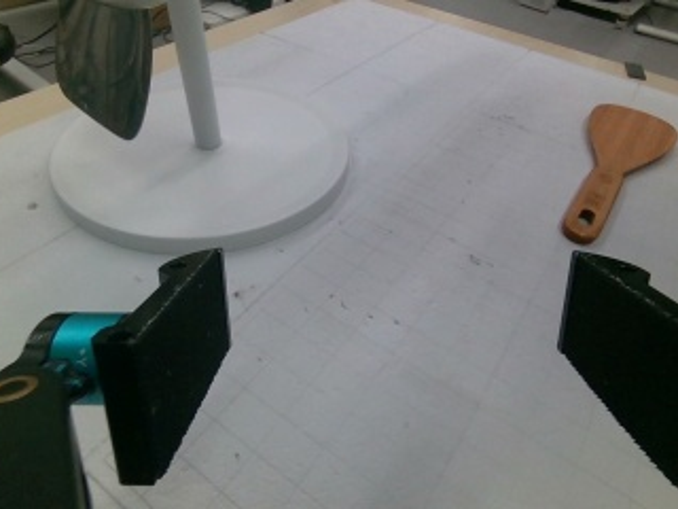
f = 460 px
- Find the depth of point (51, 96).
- Roughly 40.5 cm.
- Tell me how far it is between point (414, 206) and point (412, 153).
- Roughly 6.8 cm.
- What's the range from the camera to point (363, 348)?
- Roughly 23.7 cm.
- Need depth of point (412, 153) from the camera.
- Roughly 37.0 cm.
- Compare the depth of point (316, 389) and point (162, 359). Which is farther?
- Point (316, 389).
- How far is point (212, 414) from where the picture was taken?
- Roughly 20.8 cm.
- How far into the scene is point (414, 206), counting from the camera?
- Roughly 32.2 cm.
